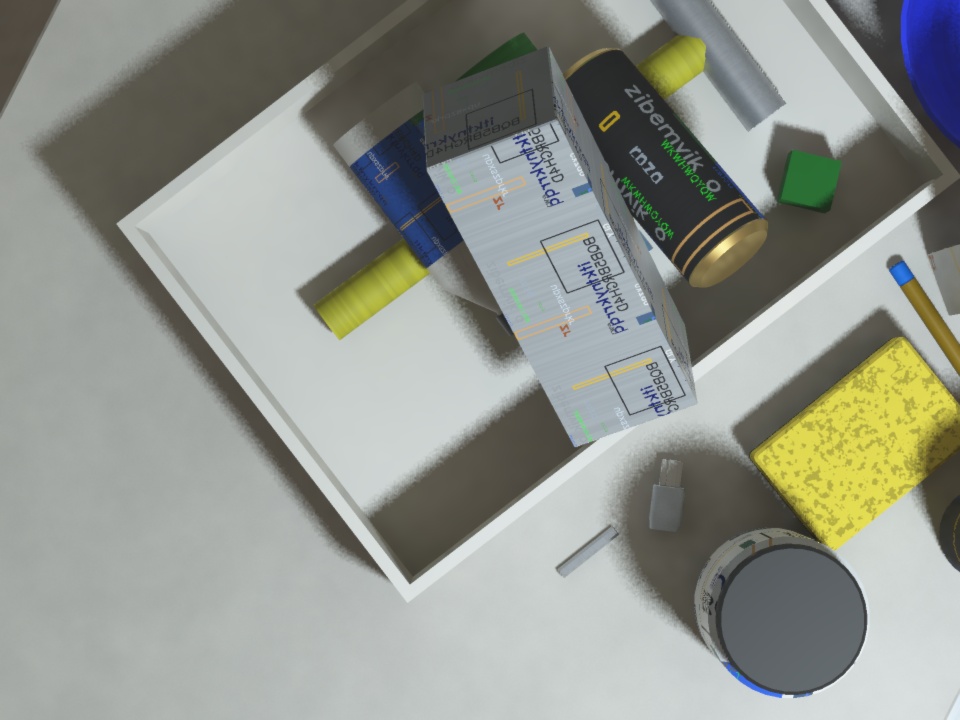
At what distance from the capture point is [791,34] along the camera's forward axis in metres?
1.735

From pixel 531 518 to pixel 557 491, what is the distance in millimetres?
21

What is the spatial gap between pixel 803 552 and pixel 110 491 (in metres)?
0.403

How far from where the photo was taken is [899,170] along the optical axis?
5.688 ft

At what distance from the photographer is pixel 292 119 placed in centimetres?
172.1

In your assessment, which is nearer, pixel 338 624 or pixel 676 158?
pixel 676 158

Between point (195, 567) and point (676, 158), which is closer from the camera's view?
point (676, 158)

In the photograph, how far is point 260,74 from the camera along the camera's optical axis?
173.8cm

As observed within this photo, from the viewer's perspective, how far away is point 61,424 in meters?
1.736

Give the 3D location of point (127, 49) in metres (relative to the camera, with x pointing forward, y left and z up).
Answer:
(1.738, 0.201, 0.177)

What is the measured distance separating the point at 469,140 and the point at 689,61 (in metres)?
0.226

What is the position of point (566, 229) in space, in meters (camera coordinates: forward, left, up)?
(1.552, -0.044, 0.066)

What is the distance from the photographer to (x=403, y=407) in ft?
5.685

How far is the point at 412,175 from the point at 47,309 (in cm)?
23.6

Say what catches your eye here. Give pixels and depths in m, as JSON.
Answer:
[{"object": "sponge", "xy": [862, 443], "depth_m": 1.699}, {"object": "block", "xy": [809, 181], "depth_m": 1.706}]

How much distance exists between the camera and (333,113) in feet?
5.691

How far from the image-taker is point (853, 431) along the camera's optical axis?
1699mm
